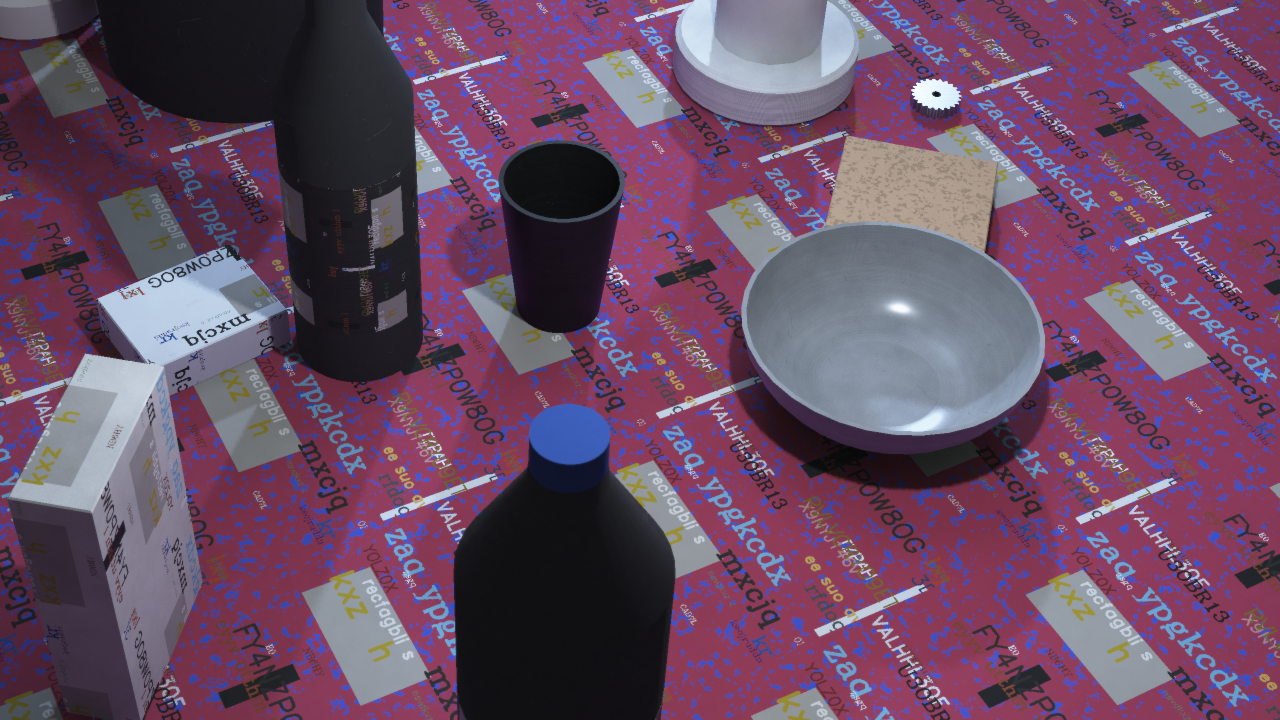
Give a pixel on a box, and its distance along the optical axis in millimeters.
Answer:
(914, 189), 1267 millimeters

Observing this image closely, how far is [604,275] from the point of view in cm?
117.7

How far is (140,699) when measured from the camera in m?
0.972

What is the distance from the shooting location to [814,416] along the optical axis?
1.086m

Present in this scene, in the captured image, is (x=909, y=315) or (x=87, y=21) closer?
(x=909, y=315)

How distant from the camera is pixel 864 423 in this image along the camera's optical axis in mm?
1147

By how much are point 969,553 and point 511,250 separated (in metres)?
0.321

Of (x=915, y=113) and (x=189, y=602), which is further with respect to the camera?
(x=915, y=113)

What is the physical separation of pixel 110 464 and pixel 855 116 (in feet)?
2.139

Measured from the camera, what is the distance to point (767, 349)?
1.161 metres

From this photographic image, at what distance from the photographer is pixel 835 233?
3.912 ft

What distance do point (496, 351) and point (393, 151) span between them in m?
0.176

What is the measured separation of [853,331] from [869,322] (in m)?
0.013

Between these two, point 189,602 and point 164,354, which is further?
point 164,354

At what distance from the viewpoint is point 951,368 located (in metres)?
1.180

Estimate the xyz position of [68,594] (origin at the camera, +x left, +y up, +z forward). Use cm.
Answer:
(26.7, -11.0, 91.0)

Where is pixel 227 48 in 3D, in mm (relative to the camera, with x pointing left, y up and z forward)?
(269, 203, 1271)

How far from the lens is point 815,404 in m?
1.154
